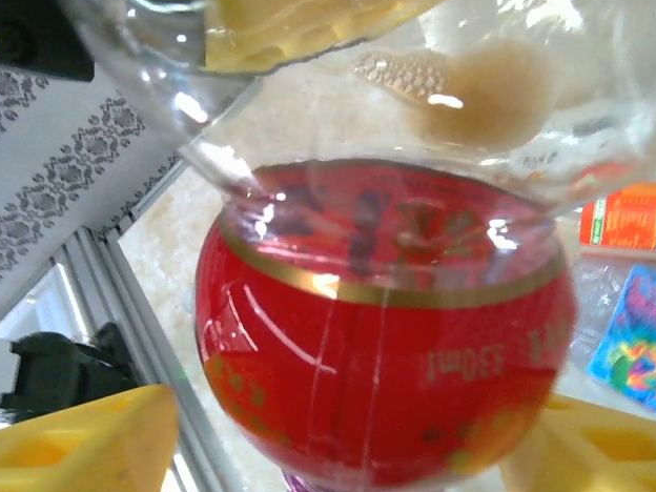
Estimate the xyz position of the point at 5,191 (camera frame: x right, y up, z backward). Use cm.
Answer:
(-45.9, 7.7, -58.6)

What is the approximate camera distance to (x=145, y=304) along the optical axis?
549 mm

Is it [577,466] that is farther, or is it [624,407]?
[624,407]

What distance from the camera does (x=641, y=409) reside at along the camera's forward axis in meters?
0.291

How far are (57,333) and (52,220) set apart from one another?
292 millimetres

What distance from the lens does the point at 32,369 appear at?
0.386 m

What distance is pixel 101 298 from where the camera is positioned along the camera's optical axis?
1.940 feet

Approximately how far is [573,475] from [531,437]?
1.2 centimetres

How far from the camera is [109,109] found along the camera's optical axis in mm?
604

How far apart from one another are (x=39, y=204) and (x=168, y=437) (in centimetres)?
67.3

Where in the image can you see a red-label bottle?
(383,340)

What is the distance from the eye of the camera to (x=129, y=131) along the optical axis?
64.0cm

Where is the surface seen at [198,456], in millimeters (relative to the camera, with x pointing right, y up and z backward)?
(-135, -220, -427)

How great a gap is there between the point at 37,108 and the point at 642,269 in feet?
2.275

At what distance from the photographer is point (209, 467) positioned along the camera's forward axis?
0.417m

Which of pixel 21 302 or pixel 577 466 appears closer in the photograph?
pixel 577 466

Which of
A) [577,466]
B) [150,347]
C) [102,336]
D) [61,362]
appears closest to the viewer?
[577,466]

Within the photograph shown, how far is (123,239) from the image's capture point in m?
0.619
